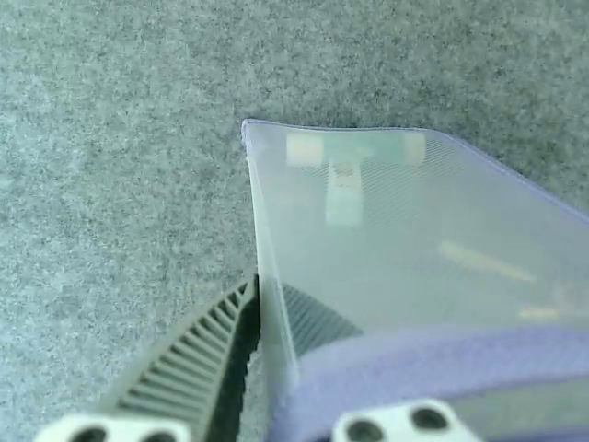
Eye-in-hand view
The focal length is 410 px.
(1) What distance is the surface at column 263, row 74 from the camera at? I need it in centimeters.
Solution: The camera is separated from the surface at column 263, row 74 by 26.2 cm.
(2) What depth does the camera see the surface at column 548, row 191 at? I need it in centimeters.
Solution: In camera coordinates, the surface at column 548, row 191 has a depth of 26.9 cm.
(3) How far off is the single pouch at column 396, row 231 from whoever took this picture? I need it in centimeters.
Solution: The distance from the camera to the single pouch at column 396, row 231 is 21.2 cm.
(4) What distance is the surface at column 478, row 208 from the camera at? I need it in centimeters.
Solution: The surface at column 478, row 208 has a depth from the camera of 22.8 cm.
